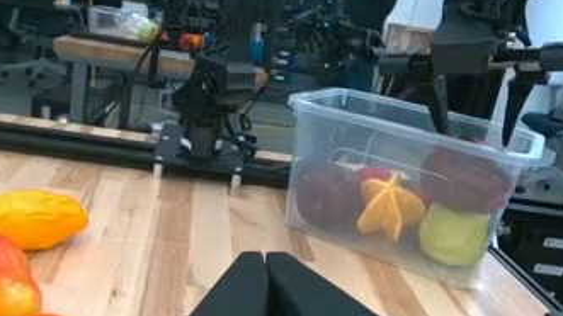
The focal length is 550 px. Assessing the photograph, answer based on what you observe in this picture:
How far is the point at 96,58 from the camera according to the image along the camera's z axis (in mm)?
1985

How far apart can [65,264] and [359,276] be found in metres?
0.286

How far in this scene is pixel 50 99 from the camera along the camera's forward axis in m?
3.103

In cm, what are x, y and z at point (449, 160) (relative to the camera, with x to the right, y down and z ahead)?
(15.9, 0.3, 54.9)

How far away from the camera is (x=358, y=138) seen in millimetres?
583

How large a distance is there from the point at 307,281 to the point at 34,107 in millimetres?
3255

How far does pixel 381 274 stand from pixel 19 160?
0.476m

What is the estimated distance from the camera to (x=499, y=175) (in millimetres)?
538

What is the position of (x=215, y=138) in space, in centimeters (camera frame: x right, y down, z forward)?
(-9.3, -2.7, 76.1)

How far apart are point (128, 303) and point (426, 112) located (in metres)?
0.441

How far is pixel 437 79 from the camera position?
0.575 metres

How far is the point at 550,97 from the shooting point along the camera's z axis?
12.258ft

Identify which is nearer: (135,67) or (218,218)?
(218,218)

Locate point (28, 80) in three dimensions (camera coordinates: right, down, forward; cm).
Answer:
(-196.6, -60.3, 410.5)

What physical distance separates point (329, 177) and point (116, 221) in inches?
9.23

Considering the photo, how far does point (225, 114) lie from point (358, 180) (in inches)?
9.48

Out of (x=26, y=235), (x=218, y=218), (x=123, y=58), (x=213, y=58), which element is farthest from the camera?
(x=123, y=58)

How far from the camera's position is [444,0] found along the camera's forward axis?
558mm

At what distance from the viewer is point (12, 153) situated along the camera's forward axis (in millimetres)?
710

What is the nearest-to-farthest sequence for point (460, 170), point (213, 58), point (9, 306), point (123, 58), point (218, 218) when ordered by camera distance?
point (9, 306), point (460, 170), point (218, 218), point (213, 58), point (123, 58)

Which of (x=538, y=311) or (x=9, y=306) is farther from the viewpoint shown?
(x=538, y=311)

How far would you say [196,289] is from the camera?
474mm

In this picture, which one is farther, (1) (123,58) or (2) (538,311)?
(1) (123,58)
